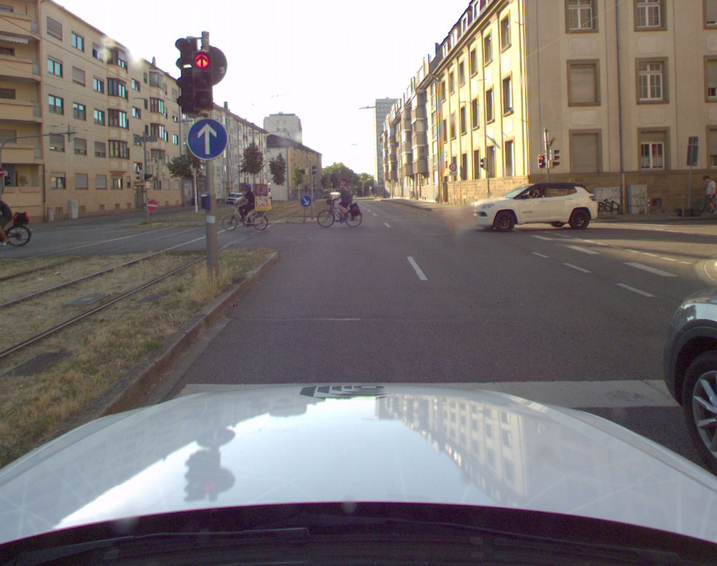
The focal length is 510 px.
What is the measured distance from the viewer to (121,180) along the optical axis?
152ft

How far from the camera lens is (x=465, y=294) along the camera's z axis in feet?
25.1

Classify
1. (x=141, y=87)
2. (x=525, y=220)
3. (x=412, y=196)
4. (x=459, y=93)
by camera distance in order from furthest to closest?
(x=412, y=196)
(x=141, y=87)
(x=459, y=93)
(x=525, y=220)

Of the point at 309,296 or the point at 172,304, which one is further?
the point at 309,296

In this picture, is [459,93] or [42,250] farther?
[459,93]

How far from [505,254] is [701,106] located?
1978cm

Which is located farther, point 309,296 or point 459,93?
point 459,93

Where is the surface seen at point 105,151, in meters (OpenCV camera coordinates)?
(-22.14, -11.28, 42.87)

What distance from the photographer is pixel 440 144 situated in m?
44.3

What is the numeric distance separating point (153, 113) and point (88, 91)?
13019 millimetres

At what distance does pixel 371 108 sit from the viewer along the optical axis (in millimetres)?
41024

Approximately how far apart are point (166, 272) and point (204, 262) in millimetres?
903

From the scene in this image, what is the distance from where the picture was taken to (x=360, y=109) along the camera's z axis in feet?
134

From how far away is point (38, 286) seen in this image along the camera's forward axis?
28.3 feet

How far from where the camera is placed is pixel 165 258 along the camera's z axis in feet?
39.5

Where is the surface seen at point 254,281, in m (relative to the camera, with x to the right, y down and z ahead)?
(-1.74, -0.05, 8.63)

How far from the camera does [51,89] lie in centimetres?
3436

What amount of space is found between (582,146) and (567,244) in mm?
13799

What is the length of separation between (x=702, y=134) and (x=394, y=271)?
23.0 m

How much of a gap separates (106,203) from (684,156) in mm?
41983

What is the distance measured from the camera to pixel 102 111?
41741 millimetres

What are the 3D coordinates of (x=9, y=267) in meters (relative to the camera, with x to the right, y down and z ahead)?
(-7.41, -0.32, 10.73)

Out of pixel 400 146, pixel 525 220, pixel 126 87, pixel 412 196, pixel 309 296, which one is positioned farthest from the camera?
pixel 400 146
